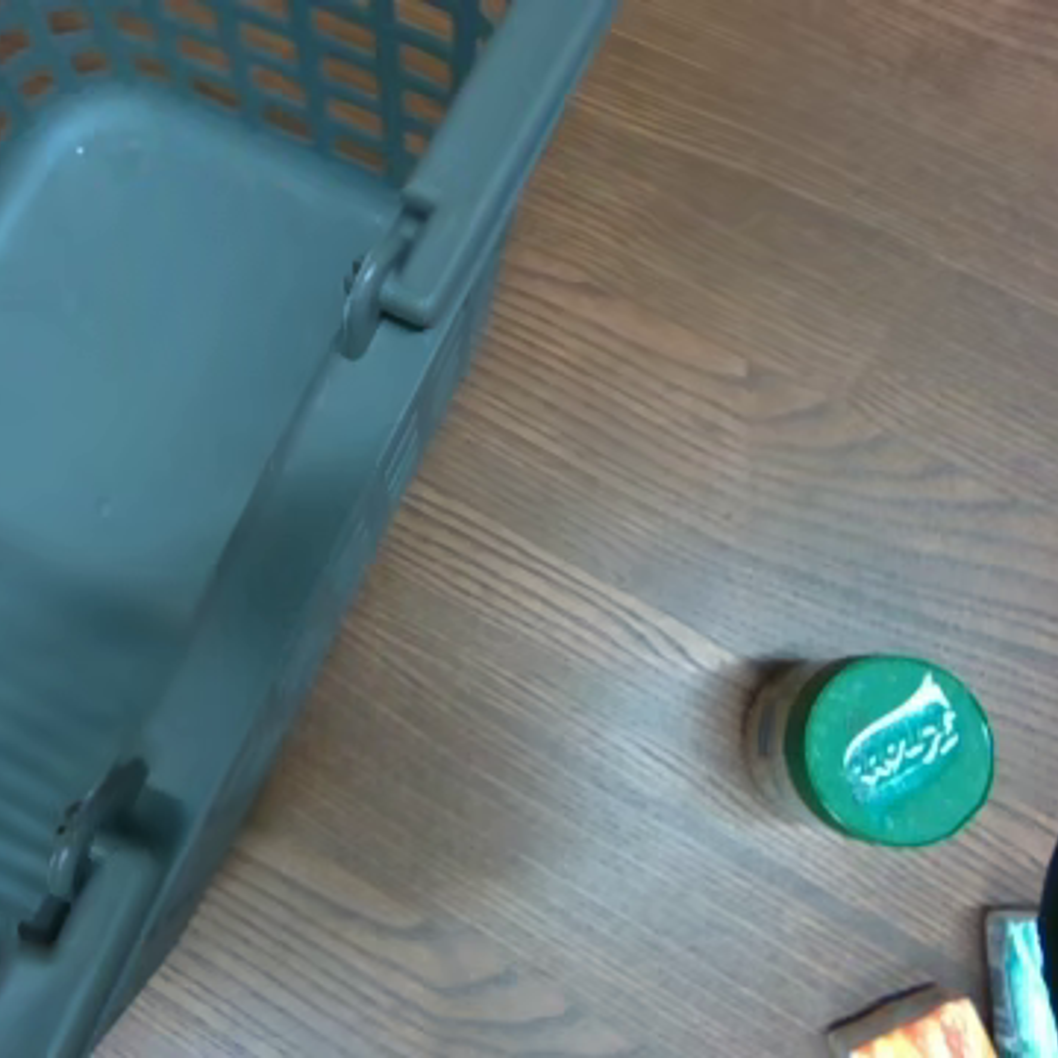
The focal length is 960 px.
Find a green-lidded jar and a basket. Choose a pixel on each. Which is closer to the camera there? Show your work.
Green-lidded jar: pixel (865, 724), depth ≈ 32.6 cm
Basket: pixel (16, 268), depth ≈ 44.2 cm
Depths: 32.6 < 44.2
Closer: green-lidded jar
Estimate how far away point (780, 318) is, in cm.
44.3
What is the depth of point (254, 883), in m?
0.404
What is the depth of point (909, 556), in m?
0.421
